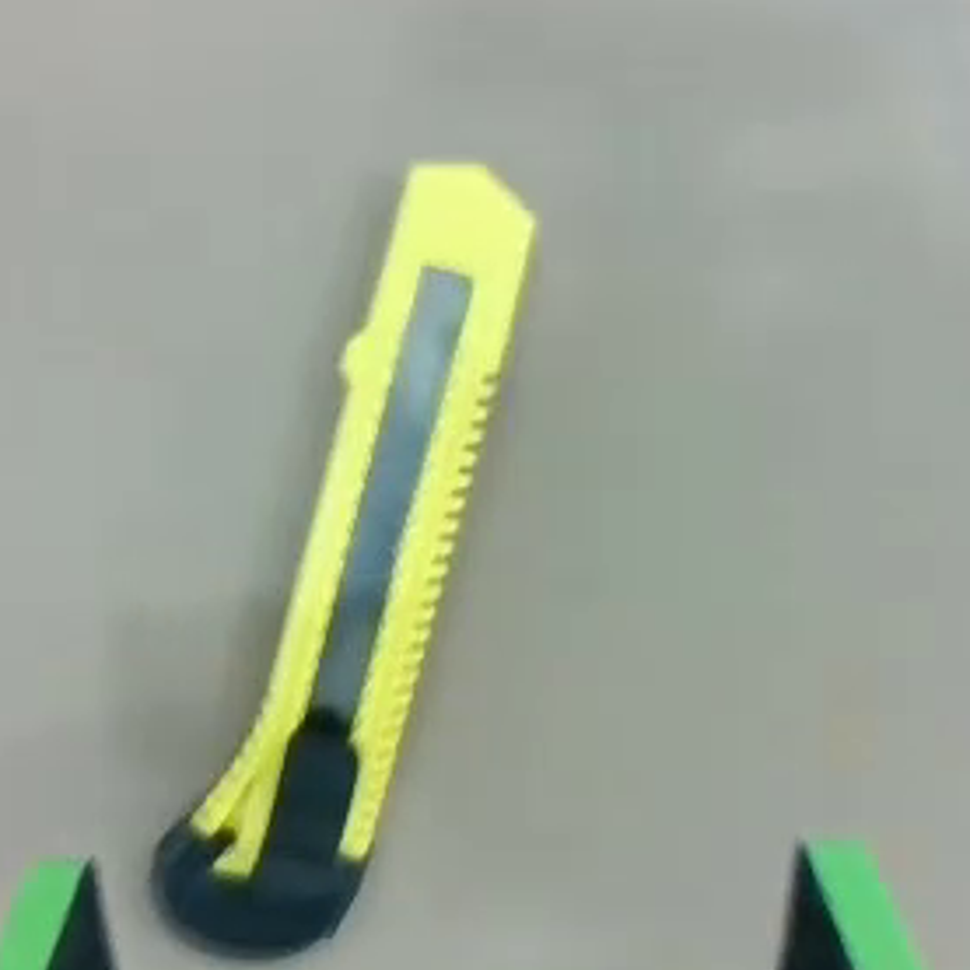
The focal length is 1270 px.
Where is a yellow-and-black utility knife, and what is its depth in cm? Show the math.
Location: (365, 576)
Edge pixels: (227, 954), (509, 192)
Span in pixels = √((509 − 227)² + (954 − 192)²) = 813 px
Physical span ≈ 14.6 cm
Depth = focal length × physical span ÷ span in pixels = 1270 × 14.6 ÷ 813 = 22.8 cm
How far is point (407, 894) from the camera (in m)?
0.23
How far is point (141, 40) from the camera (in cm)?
20.1
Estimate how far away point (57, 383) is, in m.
0.21
